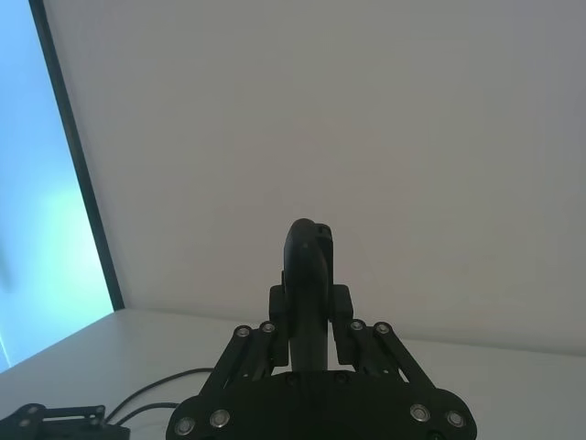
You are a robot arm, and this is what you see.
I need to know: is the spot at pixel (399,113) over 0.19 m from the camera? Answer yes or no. Yes
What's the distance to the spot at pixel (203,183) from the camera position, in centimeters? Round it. 60 cm
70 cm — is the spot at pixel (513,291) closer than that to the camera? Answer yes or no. Yes
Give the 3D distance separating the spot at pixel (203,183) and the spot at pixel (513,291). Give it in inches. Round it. 18 in
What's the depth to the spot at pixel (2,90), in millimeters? 910 mm
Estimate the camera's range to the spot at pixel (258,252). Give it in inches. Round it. 23 in
